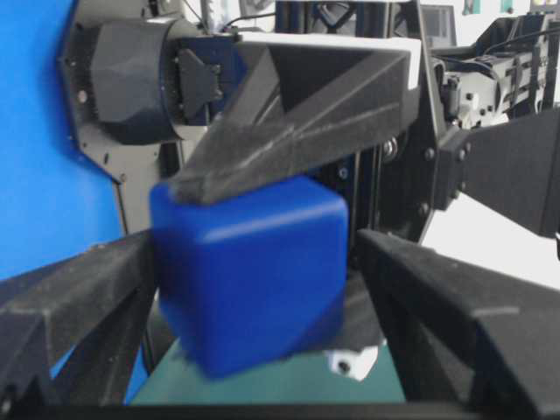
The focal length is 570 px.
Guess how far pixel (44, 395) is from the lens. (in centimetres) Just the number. 8.4
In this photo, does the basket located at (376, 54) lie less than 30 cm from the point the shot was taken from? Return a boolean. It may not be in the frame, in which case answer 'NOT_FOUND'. NOT_FOUND
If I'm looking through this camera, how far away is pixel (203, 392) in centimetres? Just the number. 70.4
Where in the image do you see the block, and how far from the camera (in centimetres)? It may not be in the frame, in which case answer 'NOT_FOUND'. (249, 272), 12.5 cm
